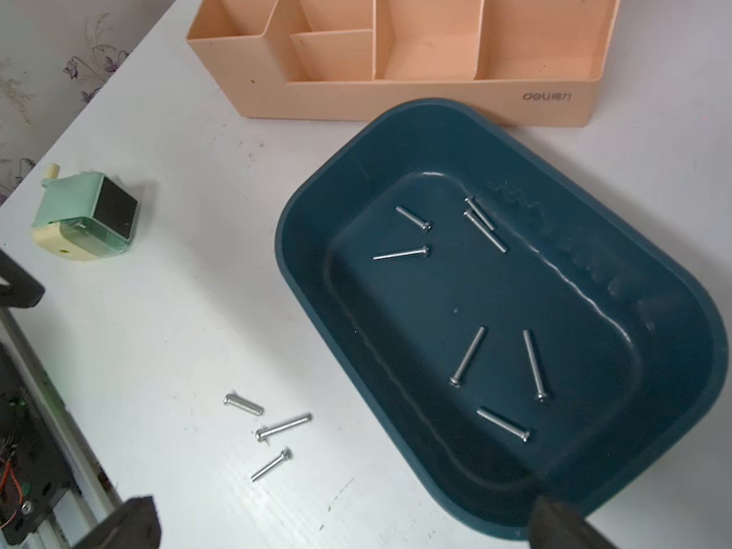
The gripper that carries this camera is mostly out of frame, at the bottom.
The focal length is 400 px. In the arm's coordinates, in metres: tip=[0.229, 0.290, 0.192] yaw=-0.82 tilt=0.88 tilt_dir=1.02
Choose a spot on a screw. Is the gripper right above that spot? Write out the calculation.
Screw: pixel (456, 380)
Going straight down, the gripper lands at: (423, 486)
Gap right in the picture ≈ 0.028 m
Gap up in the picture ≈ 0.063 m
Picture right, in the arm's axes = (cos(yaw), sin(yaw)) = (cos(-0.82), sin(-0.82)) = (0.682, -0.731)
Picture up, in the arm's axes = (-sin(yaw), cos(yaw)) = (0.731, 0.682)
Move = gap right * picture right + gap up * picture up = 0.028 * (0.682, -0.731) + 0.063 * (0.731, 0.682) = (0.065, 0.022) m
Target = tip + move = (0.229, 0.290) + (0.065, 0.022) = (0.294, 0.312) m
Distance to move = sqrt(0.065^2 + 0.022^2) = 0.069 m
Lined up (within 0.02 m)? 0.069 >= 0.02, so no
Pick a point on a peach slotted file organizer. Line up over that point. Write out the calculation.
Peach slotted file organizer: pixel (483, 24)
Going straight down, the gripper lands at: (423, 486)
Gap right in the picture ≈ 0.072 m
Gap up in the picture ≈ 0.284 m
Picture right, in the arm's axes = (cos(yaw), sin(yaw)) = (cos(-0.82), sin(-0.82)) = (0.682, -0.731)
Picture up, in the arm's axes = (-sin(yaw), cos(yaw)) = (0.731, 0.682)
Move = gap right * picture right + gap up * picture up = 0.072 * (0.682, -0.731) + 0.284 * (0.731, 0.682) = (0.257, 0.141) m
Target = tip + move = (0.229, 0.290) + (0.257, 0.141) = (0.486, 0.431) m
Distance to move = sqrt(0.257^2 + 0.141^2) = 0.293 m
Already lined up (within 0.02 m)? 0.293 >= 0.02, so no
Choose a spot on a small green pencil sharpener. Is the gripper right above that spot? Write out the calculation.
Small green pencil sharpener: pixel (87, 213)
Going straight down, the gripper lands at: (423, 486)
Gap right in the picture ≈ -0.289 m
Gap up in the picture ≈ 0.216 m
Picture right, in the arm's axes = (cos(yaw), sin(yaw)) = (cos(-0.82), sin(-0.82)) = (0.682, -0.731)
Picture up, in the arm's axes = (-sin(yaw), cos(yaw)) = (0.731, 0.682)
Move = gap right * picture right + gap up * picture up = -0.289 * (0.682, -0.731) + 0.216 * (0.731, 0.682) = (-0.039, 0.359) m
Target = tip + move = (0.229, 0.290) + (-0.039, 0.359) = (0.190, 0.649) m
Distance to move = sqrt((-0.039)^2 + 0.359^2) = 0.361 m
Lined up (within 0.02 m)? 0.361 >= 0.02, so no
